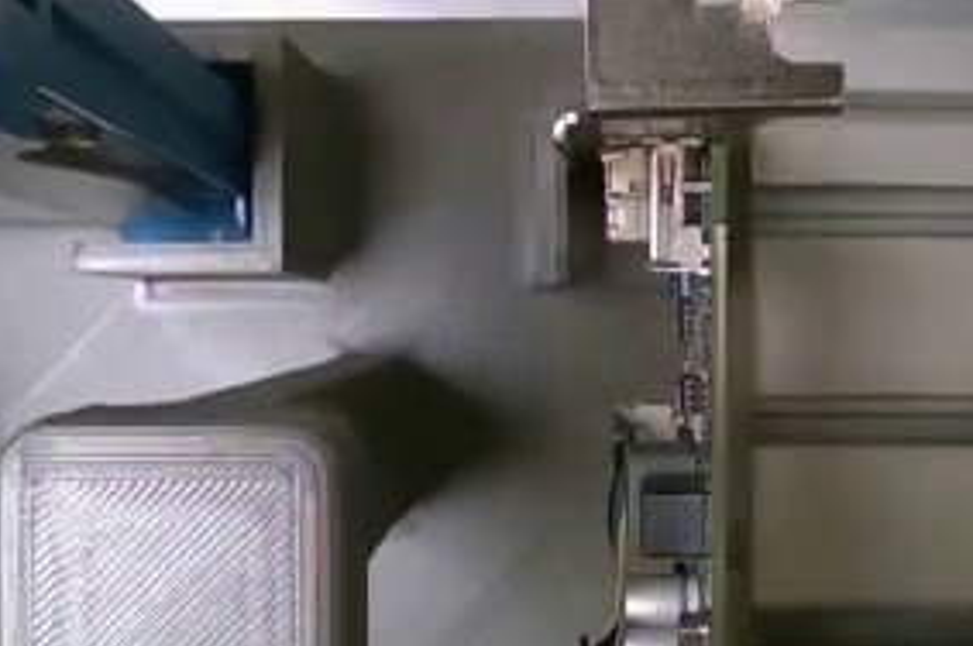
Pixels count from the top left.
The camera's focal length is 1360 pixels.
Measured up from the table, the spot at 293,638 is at 0.146 m.
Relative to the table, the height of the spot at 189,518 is 0.146 m.
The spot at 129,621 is 0.146 m above the table.
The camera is 0.250 m above the table.
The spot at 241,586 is 0.146 m above the table.
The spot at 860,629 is 0.000 m above the table.
